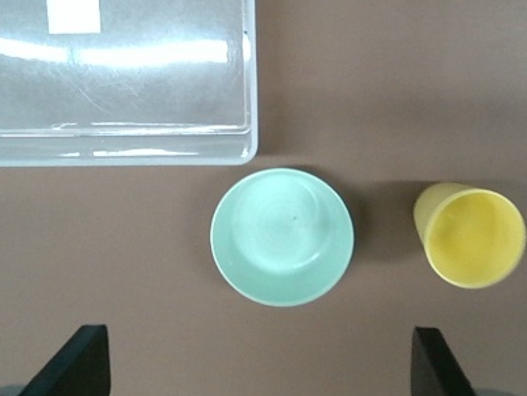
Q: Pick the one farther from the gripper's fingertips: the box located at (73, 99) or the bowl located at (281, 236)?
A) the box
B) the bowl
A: A
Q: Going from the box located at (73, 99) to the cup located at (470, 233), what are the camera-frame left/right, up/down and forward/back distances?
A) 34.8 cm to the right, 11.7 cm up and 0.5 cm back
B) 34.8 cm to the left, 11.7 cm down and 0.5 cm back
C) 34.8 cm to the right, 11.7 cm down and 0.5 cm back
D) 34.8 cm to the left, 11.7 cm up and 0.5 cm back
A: C
